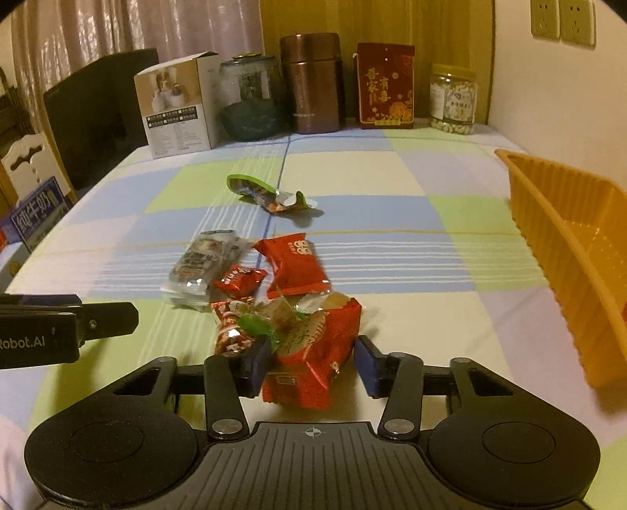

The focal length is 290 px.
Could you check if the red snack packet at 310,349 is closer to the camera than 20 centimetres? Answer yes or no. Yes.
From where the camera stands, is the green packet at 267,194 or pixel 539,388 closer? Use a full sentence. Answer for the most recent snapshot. Depth-wise, of the green packet at 267,194 and pixel 539,388, the nearer is pixel 539,388.
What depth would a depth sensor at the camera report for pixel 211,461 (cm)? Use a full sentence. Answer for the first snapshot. Pixel 211,461 sits 4.5 centimetres from the camera.
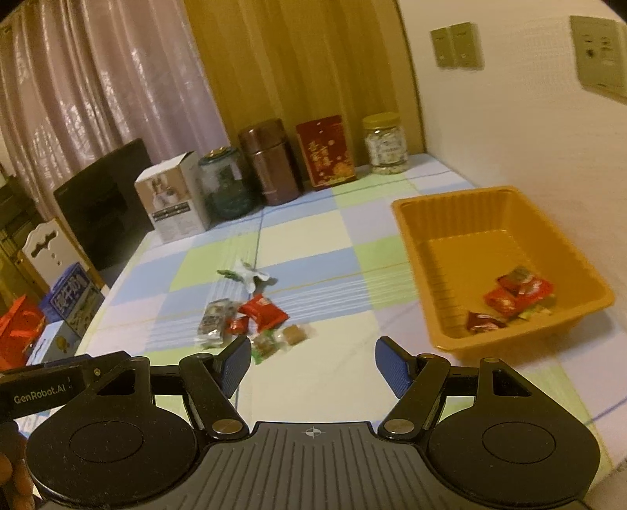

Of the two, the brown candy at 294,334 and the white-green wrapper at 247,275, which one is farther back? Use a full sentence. In this photo, of the brown candy at 294,334 and the white-green wrapper at 247,275, the more distant one is the white-green wrapper.
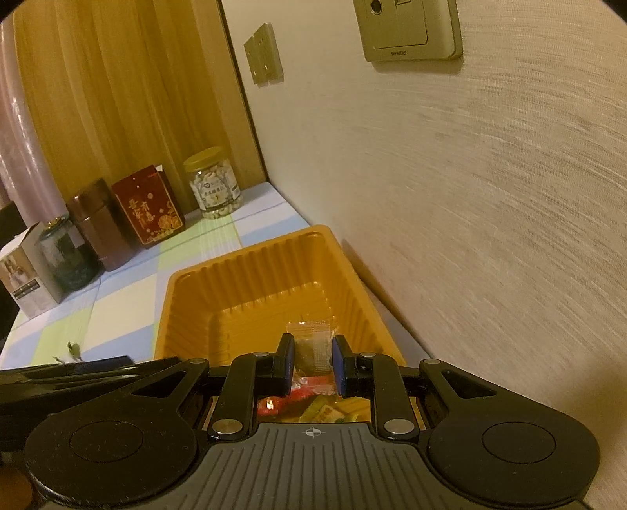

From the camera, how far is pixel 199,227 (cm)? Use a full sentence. Seen from the camera, pixel 199,227 lies at a depth of 59.1 centimetres.
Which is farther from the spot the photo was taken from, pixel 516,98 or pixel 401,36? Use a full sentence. Ranking pixel 516,98 and pixel 401,36 by depth, the farther comes out as pixel 401,36.
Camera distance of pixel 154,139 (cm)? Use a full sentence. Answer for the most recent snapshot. The camera is separated from pixel 154,139 by 54.4 centimetres.
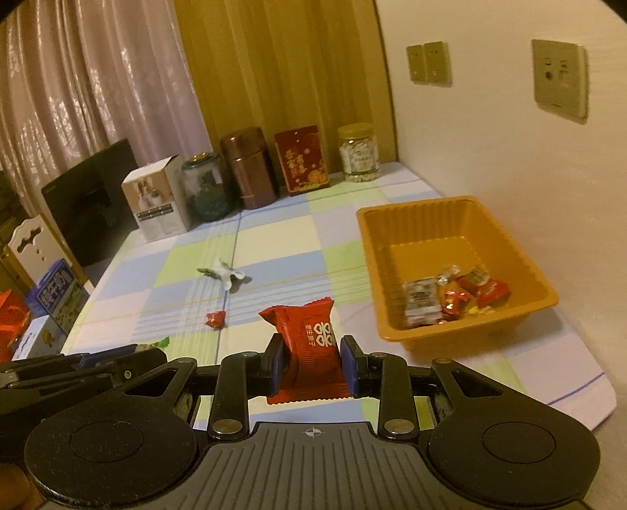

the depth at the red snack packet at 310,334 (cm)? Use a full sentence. The camera sees the red snack packet at 310,334 at a depth of 13.4 centimetres.
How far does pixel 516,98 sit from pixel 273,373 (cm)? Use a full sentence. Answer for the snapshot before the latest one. Taking depth into account, pixel 273,373 and pixel 516,98 are 14.8 centimetres apart.
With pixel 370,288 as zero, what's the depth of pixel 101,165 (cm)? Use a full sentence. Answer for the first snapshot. Depth-wise, pixel 101,165 exceeds pixel 370,288 by 46.1 centimetres.
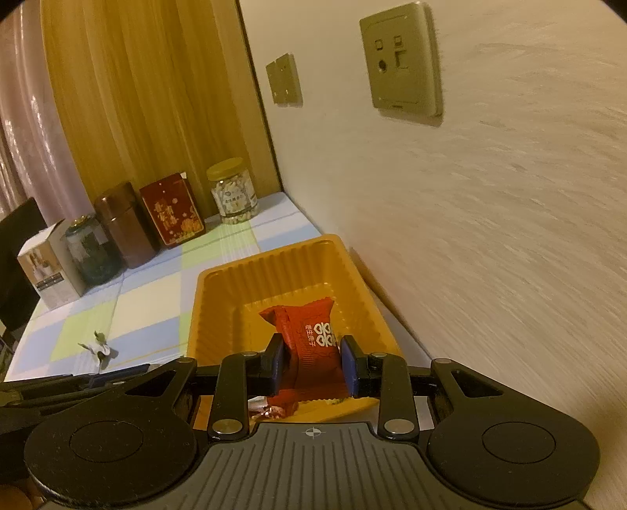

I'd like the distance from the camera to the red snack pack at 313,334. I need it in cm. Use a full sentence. From the viewpoint of this photo, the red snack pack at 313,334 is 13.4 centimetres away.
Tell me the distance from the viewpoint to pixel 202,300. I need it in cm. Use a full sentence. The scene depth at pixel 202,300 is 36.7 centimetres.
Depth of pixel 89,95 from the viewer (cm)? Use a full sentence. The range from the camera to pixel 89,95 is 45.3 centimetres.
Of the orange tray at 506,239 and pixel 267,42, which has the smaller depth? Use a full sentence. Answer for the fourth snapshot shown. Between the orange tray at 506,239 and pixel 267,42, the lens is nearest to the orange tray at 506,239.
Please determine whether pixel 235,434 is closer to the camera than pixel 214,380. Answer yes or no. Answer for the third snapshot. Yes.
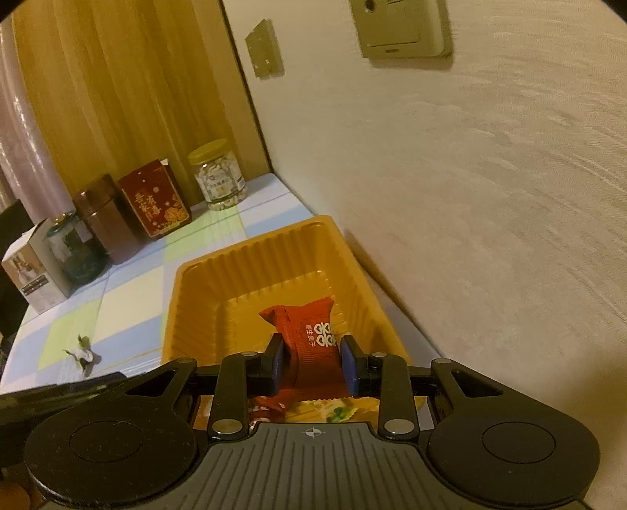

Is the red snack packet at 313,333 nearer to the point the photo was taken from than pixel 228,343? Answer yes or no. Yes.
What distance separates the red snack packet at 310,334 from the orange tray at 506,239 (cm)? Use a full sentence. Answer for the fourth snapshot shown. The distance separating the red snack packet at 310,334 and the orange tray at 506,239 is roughly 34.4 centimetres.
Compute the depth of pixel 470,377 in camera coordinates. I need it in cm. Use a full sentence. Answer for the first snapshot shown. The estimated depth of pixel 470,377 from the camera is 7.7 centimetres.
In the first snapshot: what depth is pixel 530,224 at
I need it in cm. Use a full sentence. In camera coordinates, pixel 530,224 has a depth of 21.3 centimetres.
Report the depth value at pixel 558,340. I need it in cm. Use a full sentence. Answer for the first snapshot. The camera is separated from pixel 558,340 by 15.3 centimetres.
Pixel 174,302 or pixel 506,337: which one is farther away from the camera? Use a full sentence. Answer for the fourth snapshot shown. Of the pair pixel 174,302 and pixel 506,337, the one farther out is pixel 174,302.
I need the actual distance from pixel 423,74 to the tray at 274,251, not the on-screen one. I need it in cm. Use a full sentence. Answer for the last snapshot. The distance separating pixel 423,74 and the tray at 274,251 is roughly 27.7 centimetres.
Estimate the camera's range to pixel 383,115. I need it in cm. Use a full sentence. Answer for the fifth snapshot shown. The distance from the camera to pixel 383,115 is 22.6 centimetres.
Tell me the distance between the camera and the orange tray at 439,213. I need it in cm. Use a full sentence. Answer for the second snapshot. As far as I can tell, the orange tray at 439,213 is 40.2 centimetres from the camera.
